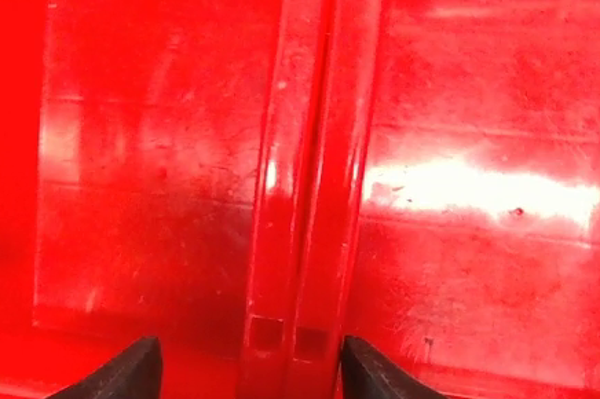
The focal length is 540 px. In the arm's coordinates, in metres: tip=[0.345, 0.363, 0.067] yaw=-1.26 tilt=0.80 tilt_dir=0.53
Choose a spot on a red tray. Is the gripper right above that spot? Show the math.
Red tray: at (247, 154)
Spot straight below the gripper: (250, 350)
Error right in the image ≈ -0.012 m
Error up in the image ≈ 0.058 m
Image right, in the arm's axes = (cos(yaw), sin(yaw)) = (cos(-1.26), sin(-1.26)) = (0.306, -0.952)
Image up, in the arm's axes = (-sin(yaw), cos(yaw)) = (0.952, 0.306)
Move = error right × image right + error up × image up = -0.012 × (0.306, -0.952) + 0.058 × (0.952, 0.306) = (0.052, 0.029) m
Target = tip + move = (0.345, 0.363) + (0.052, 0.029) = (0.397, 0.392) m
Distance to move = √(0.052² + 0.029²) = 0.060 m
Lined up (within 0.02 m)? 0.060 ≥ 0.02, so no
